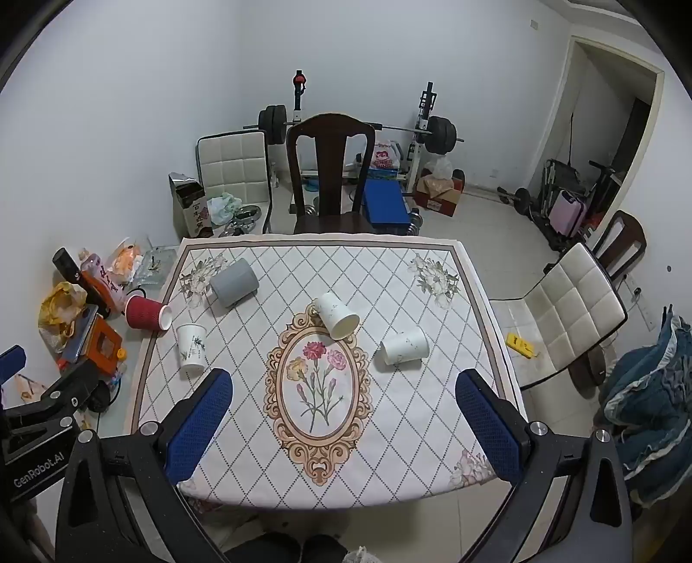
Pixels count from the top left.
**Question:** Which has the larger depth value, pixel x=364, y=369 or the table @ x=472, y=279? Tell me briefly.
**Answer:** The table @ x=472, y=279, I'd say.

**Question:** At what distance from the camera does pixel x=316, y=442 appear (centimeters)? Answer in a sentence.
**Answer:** It's about 44.8 centimeters away.

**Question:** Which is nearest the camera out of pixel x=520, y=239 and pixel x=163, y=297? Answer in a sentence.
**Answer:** The nearer one is pixel x=163, y=297.

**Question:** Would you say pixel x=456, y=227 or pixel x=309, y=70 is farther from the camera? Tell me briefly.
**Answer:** Pixel x=456, y=227, by depth.

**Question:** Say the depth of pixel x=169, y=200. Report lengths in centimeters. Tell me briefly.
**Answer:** Maybe 100.3 centimeters.

